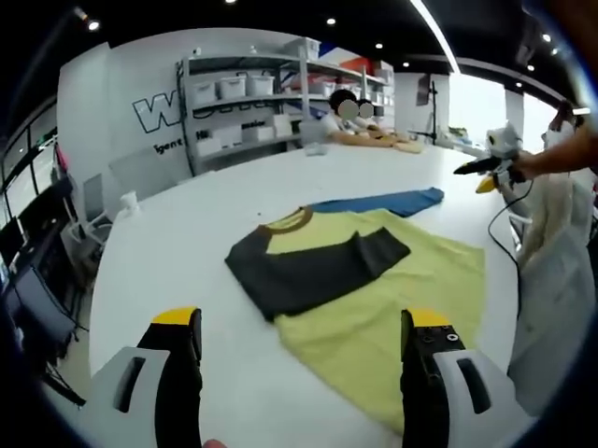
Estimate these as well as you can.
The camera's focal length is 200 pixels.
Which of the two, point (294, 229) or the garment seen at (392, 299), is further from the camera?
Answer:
Point (294, 229)
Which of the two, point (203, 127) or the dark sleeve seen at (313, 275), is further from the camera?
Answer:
Point (203, 127)
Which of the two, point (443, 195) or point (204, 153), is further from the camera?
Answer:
Point (204, 153)
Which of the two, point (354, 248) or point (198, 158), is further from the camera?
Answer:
Point (198, 158)
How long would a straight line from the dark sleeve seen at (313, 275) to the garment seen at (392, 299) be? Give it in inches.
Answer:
4.8 inches
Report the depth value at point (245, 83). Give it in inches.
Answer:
71.2 inches
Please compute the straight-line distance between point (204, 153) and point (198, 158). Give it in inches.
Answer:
3.0 inches
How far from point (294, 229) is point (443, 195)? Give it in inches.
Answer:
18.7 inches
